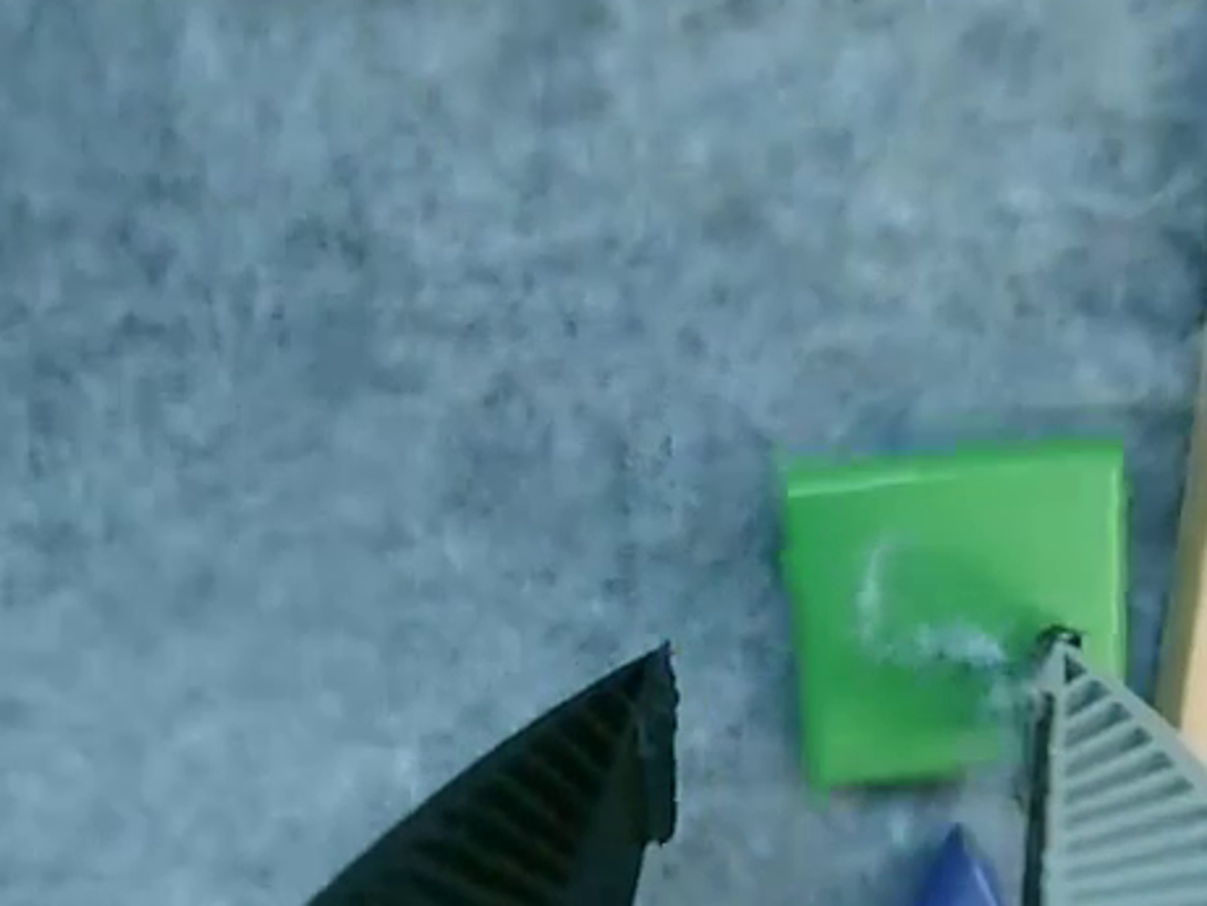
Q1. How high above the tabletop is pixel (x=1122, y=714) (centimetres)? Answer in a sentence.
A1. It's 2.3 cm up.

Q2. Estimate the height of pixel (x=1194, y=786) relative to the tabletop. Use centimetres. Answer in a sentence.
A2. It's 3.3 cm up.

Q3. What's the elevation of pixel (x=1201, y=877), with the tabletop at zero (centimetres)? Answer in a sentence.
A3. It's 4.3 cm up.

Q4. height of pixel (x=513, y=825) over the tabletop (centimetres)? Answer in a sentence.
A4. It's 3.4 cm up.

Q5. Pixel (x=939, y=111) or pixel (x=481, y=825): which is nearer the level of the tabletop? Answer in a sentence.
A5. It's pixel (x=939, y=111).

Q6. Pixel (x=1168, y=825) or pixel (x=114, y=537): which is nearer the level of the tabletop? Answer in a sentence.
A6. It's pixel (x=114, y=537).

